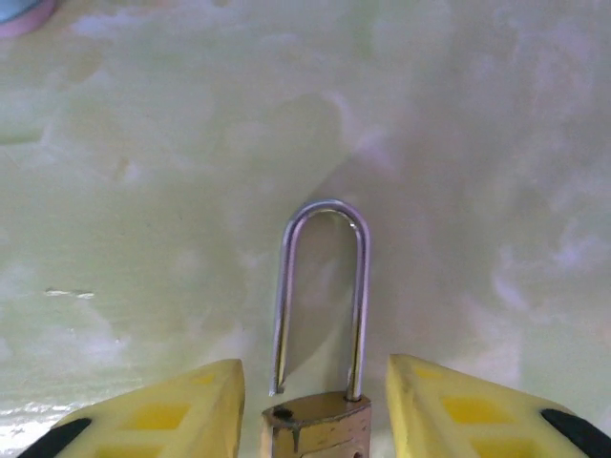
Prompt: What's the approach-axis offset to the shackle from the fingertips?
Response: 0.027 m

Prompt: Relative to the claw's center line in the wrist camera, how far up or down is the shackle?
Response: Up 0.035 m

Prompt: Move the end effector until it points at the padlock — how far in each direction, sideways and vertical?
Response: Right 0.002 m; down 0.006 m

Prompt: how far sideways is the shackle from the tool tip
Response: Right 0.004 m

